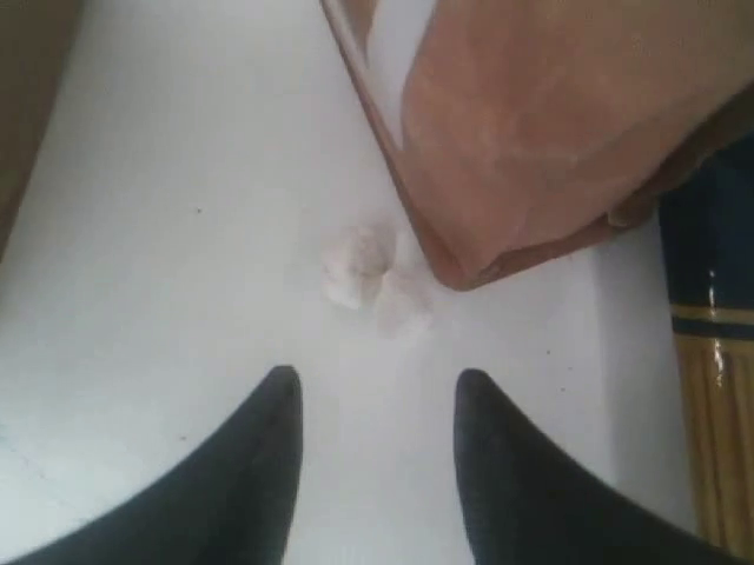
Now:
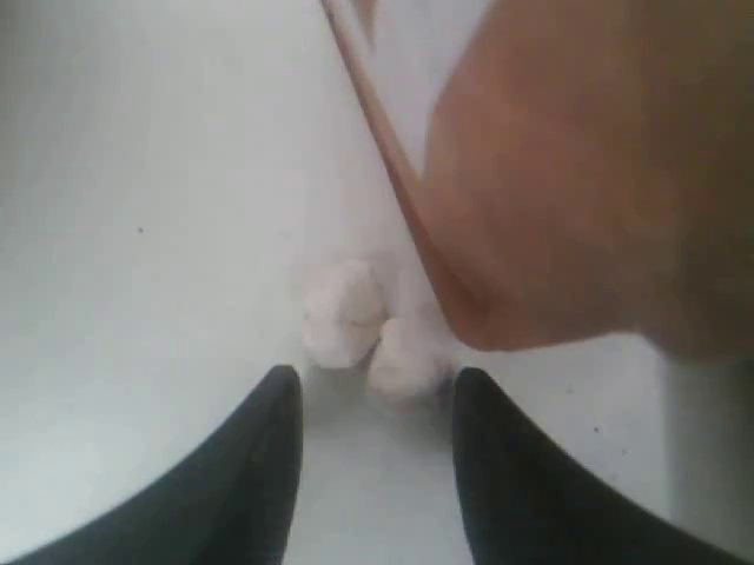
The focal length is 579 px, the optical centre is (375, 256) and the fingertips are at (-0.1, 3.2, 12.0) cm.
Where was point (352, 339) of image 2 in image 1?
[362, 287]
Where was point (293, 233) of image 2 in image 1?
[314, 209]
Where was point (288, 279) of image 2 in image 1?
[310, 244]
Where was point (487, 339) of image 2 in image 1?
[462, 282]
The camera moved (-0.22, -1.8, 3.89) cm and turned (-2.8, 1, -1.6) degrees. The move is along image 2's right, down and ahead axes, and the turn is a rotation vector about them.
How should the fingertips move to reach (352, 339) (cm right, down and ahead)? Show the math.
In image 1: (362, 287)
Lens distortion: small
Without the rotation = (362, 287) rotated by (2.8, -1, 1.6) degrees = (351, 258)
Shift in y = 258 - 339 = -81 px
Pixels from centre = 258 - 256 = 2 px
Depth = (focal length * move down - pixels from centre * move ahead) / shift = (579 * (-1.8) - 2 * 3.89) / (-81) = (-1042.2 - 7.78) / (-81) = -1049.98 / (-81) = 13.0 cm
Right of the camera = (x - centre x) * depth / focal length = (352 - 375) * 13.0 / 579 = -0.5 cm
Down from the camera = (y - centre y) * depth / focal length = (339 - 256) * 13.0 / 579 = 1.9 cm
From the fingertips = (right, down, depth) - fingertips = (-0.5, 1.9, 13.0) - (-0.1, 3.2, 12.0) = (-0.4, -1.3, 1.0) cm
Would the fingertips close on that exact spot? maybe
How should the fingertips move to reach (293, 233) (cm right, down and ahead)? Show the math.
In image 1: (314, 209)
Lens distortion: small
Without the rotation = (314, 209) rotated by (2.8, -1, 1.6) degrees = (305, 178)
Shift in y = 178 - 233 = -55 px
Pixels from centre = 178 - 256 = -78 px
Depth = (focal length * move down - pixels from centre * move ahead) / shift = (579 * (-1.8) - (-78) * 3.89) / (-55) = (-1042.2 - (-303.42)) / (-55) = -738.78 / (-55) = 13.4 cm
Right of the camera = (x - centre x) * depth / focal length = (293 - 375) * 13.4 / 579 = -1.9 cm
Down from the camera = (y - centre y) * depth / focal length = (233 - 256) * 13.4 / 579 = -0.5 cm
From the fingertips = (right, down, depth) - fingertips = (-1.9, -0.5, 13.4) - (-0.1, 3.2, 12.0) = (-1.8, -3.7, 1.4) cm
Would the fingertips close on that exact spot? no
